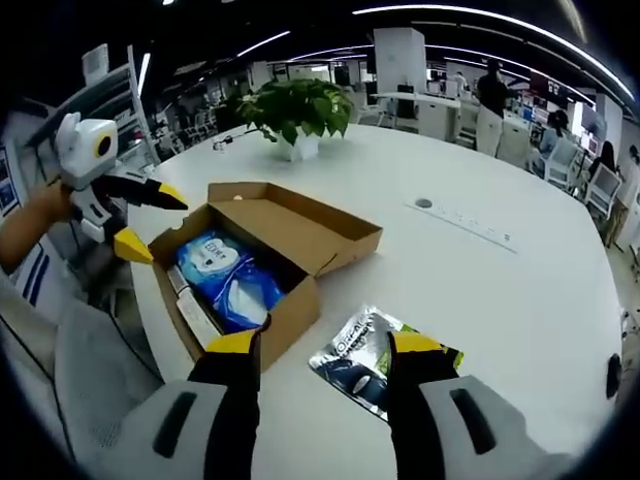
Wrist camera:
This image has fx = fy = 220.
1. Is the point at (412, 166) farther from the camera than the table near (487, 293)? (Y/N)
Y.
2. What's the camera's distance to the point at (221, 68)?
426.0 cm.
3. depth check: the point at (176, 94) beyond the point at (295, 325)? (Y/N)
Y.
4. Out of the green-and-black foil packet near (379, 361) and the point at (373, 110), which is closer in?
The green-and-black foil packet near (379, 361).
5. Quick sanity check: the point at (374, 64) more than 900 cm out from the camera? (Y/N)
N.
